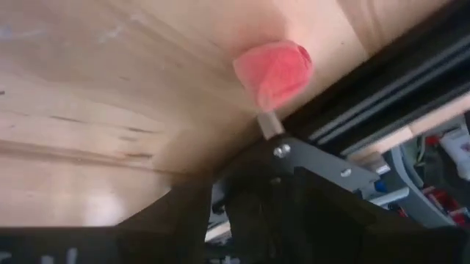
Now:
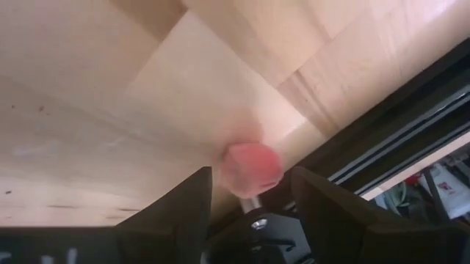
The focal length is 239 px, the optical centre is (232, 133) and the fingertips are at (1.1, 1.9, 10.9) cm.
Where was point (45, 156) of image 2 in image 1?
[39, 47]
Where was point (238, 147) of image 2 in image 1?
[257, 48]
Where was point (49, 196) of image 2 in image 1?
[51, 105]
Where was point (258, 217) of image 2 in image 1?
[280, 141]
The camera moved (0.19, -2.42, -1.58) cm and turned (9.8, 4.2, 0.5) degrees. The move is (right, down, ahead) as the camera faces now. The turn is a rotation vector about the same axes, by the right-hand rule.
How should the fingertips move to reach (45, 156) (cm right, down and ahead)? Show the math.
Same point in image 1: (39, 47)
Lens distortion: small
Corrected for the turn = (39, 47) rotated by (-9.8, -4.2, -0.5) degrees = (18, 89)
Disparity in y = 89 - 156 = -67 px
Pixels from centre = 89 - 133 = -44 px
Depth = (focal length * move down - pixels from centre * move ahead) / disparity = (239 * (-2.42) - (-44) * (-1.58)) / (-67) = (-578.38 - 69.52) / (-67) = -647.9 / (-67) = 9.7 cm
Right of the camera = (x - centre x) * depth / focal length = (45 - 232) * 9.7 / 239 = -7.6 cm
Down from the camera = (y - centre y) * depth / focal length = (156 - 133) * 9.7 / 239 = 0.9 cm
From the fingertips = (right, down, depth) - fingertips = (-7.6, 0.9, 9.7) - (1.1, 1.9, 10.9) = (-8.7, -1.0, -1.2) cm
If I closed now, would that point be between the fingertips? no
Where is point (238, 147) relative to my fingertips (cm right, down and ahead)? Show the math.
Same point in image 1: (257, 48)
Lens distortion: small
Corrected for the turn = (257, 48) rotated by (-9.8, -4.2, -0.5) degrees = (238, 92)
Disparity in y = 92 - 147 = -55 px
Pixels from centre = 92 - 133 = -41 px
Depth = (focal length * move down - pixels from centre * move ahead) / disparity = (239 * (-2.42) - (-41) * (-1.58)) / (-55) = (-578.38 - 64.78) / (-55) = -643.16 / (-55) = 11.7 cm
Right of the camera = (x - centre x) * depth / focal length = (238 - 232) * 11.7 / 239 = 0.3 cm
Down from the camera = (y - centre y) * depth / focal length = (147 - 133) * 11.7 / 239 = 0.7 cm
From the fingertips = (right, down, depth) - fingertips = (0.3, 0.7, 11.7) - (1.1, 1.9, 10.9) = (-0.8, -1.2, 0.8) cm
If I closed now, would that point be between the fingertips? maybe
